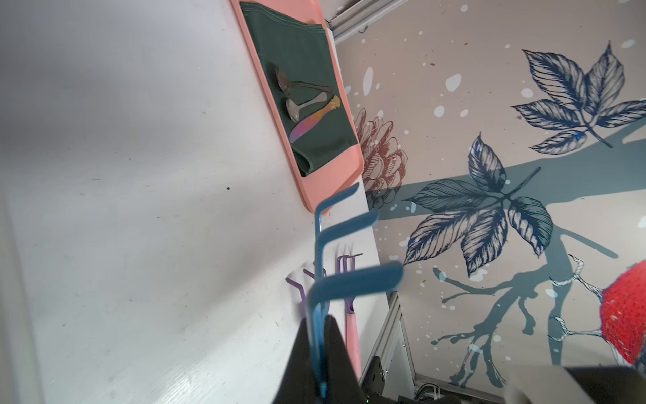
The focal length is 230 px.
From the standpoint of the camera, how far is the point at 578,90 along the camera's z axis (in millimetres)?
416

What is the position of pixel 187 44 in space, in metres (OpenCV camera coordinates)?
(-0.144, -0.157, 0.248)

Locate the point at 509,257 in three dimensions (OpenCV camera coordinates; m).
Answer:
(0.449, 0.133, 0.533)

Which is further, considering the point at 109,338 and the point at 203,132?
the point at 203,132

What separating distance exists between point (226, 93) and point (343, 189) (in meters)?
0.277

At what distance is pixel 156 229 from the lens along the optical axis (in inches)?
7.90

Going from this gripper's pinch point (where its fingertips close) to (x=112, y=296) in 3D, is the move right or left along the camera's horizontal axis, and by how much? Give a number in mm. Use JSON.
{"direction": "left", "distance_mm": 157}

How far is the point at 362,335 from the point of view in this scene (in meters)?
0.484

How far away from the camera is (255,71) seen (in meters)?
0.326

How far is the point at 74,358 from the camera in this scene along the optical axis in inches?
5.99

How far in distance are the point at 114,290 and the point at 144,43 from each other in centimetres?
20.6

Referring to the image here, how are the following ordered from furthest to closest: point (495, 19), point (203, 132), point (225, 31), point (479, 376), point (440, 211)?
point (479, 376)
point (440, 211)
point (495, 19)
point (225, 31)
point (203, 132)

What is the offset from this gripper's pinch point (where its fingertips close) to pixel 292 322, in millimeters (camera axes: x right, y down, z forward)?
(-38, 116, 227)

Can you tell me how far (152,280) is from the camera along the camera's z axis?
0.194 m

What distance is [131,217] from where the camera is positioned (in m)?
0.187

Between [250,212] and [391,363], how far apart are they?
0.568m

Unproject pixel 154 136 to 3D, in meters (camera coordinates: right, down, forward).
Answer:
(-0.152, -0.053, 0.210)

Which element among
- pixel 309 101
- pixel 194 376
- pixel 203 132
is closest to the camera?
pixel 194 376

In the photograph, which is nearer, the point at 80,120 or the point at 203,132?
the point at 80,120

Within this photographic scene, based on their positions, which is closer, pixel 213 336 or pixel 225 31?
pixel 213 336

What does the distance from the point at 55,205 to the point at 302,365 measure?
19.9 cm

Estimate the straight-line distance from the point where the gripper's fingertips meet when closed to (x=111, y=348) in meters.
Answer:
0.179

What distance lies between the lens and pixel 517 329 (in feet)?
1.829

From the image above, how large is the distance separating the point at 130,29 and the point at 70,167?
12.9 centimetres

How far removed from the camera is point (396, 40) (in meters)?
0.556

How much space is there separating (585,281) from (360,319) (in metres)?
0.475

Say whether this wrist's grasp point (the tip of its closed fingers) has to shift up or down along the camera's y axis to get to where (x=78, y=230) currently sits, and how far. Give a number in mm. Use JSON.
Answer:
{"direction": "up", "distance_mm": 28}
